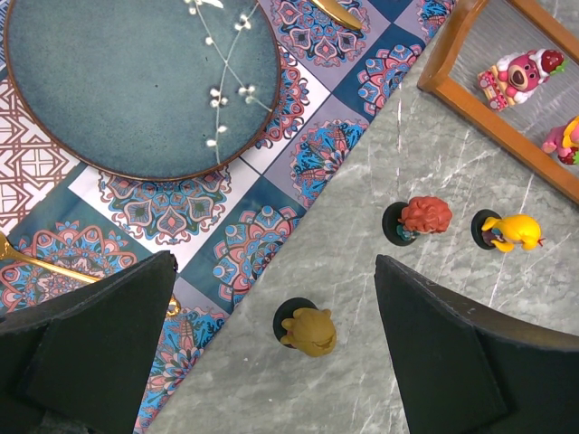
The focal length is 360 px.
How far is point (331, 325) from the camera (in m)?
0.292
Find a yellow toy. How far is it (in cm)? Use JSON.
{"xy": [493, 231], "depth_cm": 38.1}
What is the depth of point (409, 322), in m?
0.106
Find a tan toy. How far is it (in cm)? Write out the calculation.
Position in the image: (304, 327)
Opposite edges: (297, 348), (315, 305)
Apparent size = sqrt((315 - 297)^2 + (348 - 305)^2) = 47 px
Physical size ≈ 4.1 cm
Distance from the camera = focal length * physical size / apparent size = 360 * 4.1 / 47 = 31.4 cm
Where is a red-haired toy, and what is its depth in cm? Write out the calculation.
Position in the image: (427, 214)
Opposite edges: (383, 231), (448, 206)
Apparent size = sqrt((448 - 383)^2 + (231 - 206)^2) = 70 px
Physical size ≈ 6.9 cm
Distance from the camera = focal length * physical size / apparent size = 360 * 6.9 / 70 = 35.5 cm
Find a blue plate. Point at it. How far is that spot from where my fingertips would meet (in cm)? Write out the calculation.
Where the fingertips would meet: pixel (274, 261), depth ≈ 14.9 cm
Blue plate: pixel (119, 79), depth ≈ 29.6 cm
Ahead = object depth - fingertip depth = 29.6 - 14.9 = 14.7 cm
Right of the fingertips ≈ -13.6 cm
Down from the fingertips ≈ -13.6 cm
Distance = sqrt(ahead^2 + right^2 + down^2) = sqrt(14.7^2 + (-13.6)^2 + (-13.6)^2) = 24.2 cm
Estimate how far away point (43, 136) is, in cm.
28.5
